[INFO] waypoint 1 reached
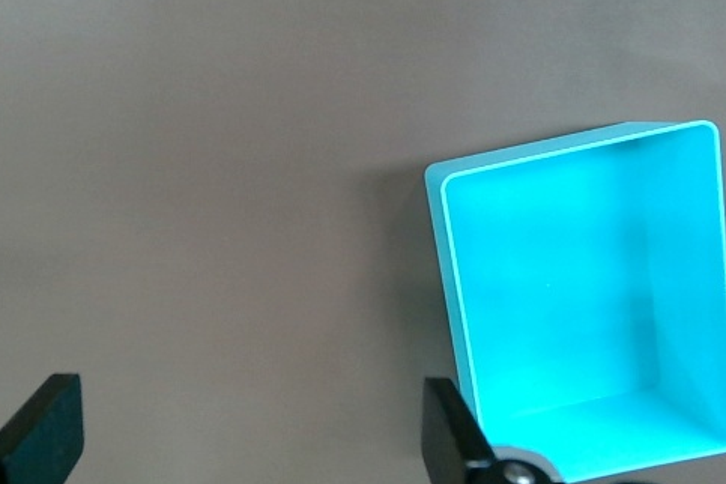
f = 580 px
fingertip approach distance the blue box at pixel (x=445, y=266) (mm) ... 386
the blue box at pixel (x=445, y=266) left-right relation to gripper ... right
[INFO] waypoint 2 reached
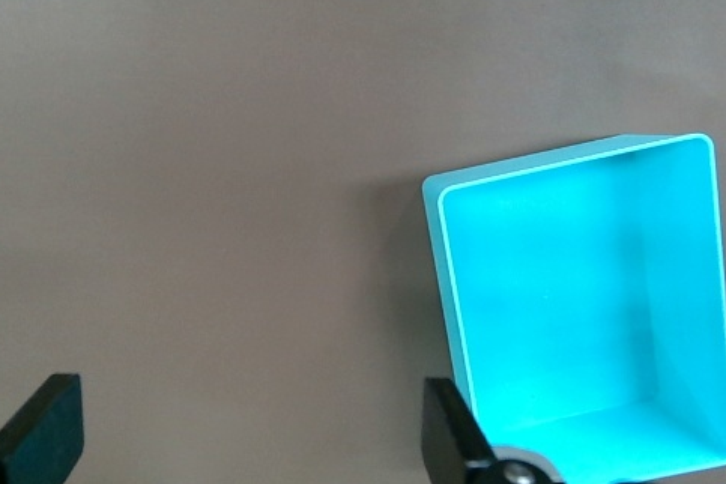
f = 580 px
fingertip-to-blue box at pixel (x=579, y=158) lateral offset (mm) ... right: 263
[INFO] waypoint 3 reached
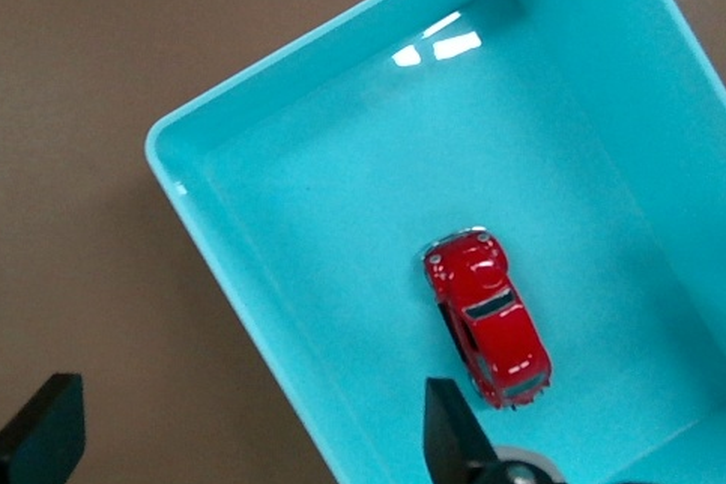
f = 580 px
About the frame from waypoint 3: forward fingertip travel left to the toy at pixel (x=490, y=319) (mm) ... 153
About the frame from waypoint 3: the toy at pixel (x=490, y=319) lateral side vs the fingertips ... right
